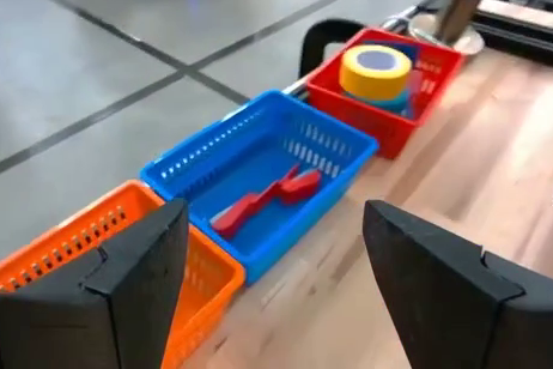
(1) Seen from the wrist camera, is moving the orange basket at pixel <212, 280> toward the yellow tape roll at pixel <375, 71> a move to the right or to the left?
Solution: right
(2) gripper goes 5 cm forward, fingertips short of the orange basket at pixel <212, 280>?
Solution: yes
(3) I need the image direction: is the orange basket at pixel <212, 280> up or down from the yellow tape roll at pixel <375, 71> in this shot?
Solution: down
